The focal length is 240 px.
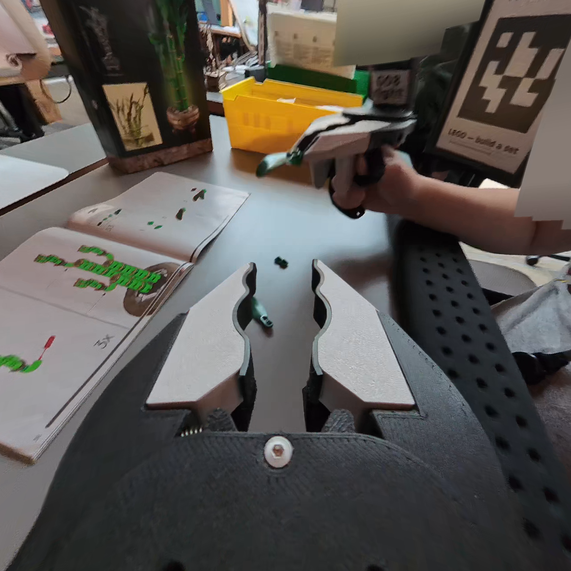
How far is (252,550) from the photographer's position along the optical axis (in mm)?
39

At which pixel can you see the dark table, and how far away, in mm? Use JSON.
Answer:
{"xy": [309, 222], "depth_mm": 370}

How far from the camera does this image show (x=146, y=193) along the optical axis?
0.376m

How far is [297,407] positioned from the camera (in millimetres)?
188

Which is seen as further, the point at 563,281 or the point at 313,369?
the point at 563,281

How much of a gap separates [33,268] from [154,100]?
0.317 meters

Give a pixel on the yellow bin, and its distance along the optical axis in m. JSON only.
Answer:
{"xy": [278, 120], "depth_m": 0.479}

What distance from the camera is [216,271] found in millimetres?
278

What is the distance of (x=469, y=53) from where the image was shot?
0.489m

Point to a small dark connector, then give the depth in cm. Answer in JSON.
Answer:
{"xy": [280, 262], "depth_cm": 29.5}

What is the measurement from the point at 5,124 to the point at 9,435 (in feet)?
10.519

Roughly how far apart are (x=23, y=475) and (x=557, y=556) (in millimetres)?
311

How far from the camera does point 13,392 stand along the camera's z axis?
6.84 inches

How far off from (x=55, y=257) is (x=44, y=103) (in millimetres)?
3193

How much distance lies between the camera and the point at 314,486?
45 millimetres

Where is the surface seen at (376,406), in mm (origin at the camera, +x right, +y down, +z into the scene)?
(24, 32, 63)

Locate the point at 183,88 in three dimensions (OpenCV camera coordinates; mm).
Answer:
(-175, -339, 412)

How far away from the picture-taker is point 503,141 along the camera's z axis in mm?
483

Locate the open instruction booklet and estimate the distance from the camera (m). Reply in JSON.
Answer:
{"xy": [92, 278], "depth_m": 0.246}

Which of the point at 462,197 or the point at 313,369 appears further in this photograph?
the point at 462,197

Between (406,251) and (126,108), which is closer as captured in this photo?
(406,251)
